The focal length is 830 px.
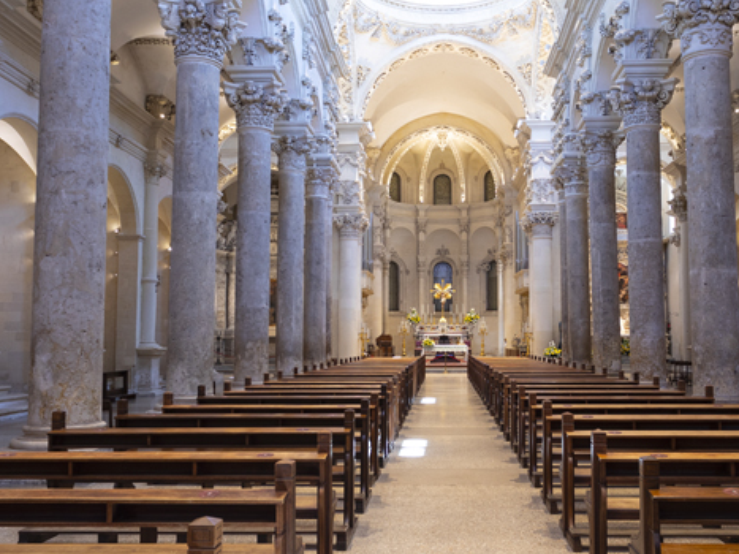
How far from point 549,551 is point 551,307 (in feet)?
76.9

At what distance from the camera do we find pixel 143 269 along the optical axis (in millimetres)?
19794

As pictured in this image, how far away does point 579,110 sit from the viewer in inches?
694

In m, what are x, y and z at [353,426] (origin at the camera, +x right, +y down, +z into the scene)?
(-0.11, 1.10, 6.12)

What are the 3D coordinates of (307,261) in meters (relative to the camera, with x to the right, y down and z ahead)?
(-1.55, -0.38, 21.37)

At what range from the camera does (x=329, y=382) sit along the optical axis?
37.7ft

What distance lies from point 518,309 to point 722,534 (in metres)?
32.5

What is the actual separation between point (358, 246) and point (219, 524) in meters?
27.3

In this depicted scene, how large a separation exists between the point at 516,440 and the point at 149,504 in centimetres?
641

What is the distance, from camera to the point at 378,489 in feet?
23.4

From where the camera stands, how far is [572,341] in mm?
18918

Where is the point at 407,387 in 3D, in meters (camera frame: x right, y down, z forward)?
(0.69, 1.96, 14.77)

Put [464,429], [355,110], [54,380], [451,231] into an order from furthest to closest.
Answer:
[451,231]
[355,110]
[464,429]
[54,380]

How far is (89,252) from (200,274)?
3987 millimetres

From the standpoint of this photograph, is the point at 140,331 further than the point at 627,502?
Yes

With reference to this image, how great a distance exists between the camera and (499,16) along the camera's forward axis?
2767cm

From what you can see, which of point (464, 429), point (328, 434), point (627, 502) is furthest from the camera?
point (464, 429)

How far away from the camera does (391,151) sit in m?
38.0

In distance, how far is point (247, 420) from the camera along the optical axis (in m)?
6.29

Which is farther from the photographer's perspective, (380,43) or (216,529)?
(380,43)

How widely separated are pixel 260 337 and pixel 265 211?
84.5 inches

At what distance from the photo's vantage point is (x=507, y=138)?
35554mm

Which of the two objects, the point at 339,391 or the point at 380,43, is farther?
the point at 380,43
